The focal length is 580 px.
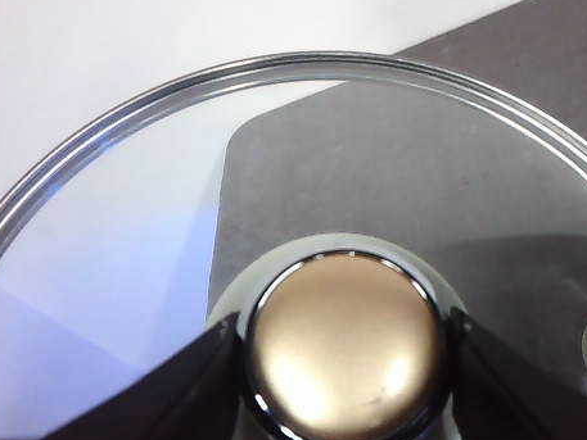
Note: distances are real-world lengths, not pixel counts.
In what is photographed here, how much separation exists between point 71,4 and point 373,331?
0.766 metres

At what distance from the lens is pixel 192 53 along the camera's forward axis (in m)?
0.817

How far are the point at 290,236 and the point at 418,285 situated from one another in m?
0.629

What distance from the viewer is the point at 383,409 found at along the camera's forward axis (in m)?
0.108

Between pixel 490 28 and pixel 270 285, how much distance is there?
0.769 meters

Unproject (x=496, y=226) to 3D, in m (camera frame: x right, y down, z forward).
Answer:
(0.213, 0.007, 0.596)

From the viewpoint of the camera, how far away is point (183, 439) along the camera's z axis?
94 millimetres

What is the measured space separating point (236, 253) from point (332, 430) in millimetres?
681

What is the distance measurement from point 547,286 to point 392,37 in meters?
0.434

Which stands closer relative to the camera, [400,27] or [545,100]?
[545,100]

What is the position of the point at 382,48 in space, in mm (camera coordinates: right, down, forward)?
(125, -244, 816)

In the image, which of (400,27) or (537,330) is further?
(400,27)

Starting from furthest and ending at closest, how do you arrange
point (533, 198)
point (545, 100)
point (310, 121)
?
point (310, 121), point (545, 100), point (533, 198)

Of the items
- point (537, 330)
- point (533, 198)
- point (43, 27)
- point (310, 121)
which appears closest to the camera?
point (537, 330)

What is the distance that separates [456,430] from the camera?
0.118 meters

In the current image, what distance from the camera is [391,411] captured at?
107 millimetres

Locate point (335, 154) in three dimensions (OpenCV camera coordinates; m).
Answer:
(0.058, -0.090, 0.791)

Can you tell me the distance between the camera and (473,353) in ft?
0.343

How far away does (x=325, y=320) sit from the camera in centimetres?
11.4

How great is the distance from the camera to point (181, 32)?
0.791 m

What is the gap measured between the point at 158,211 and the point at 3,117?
0.253 m

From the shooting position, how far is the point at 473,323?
4.66 inches

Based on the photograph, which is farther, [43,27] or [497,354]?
[43,27]
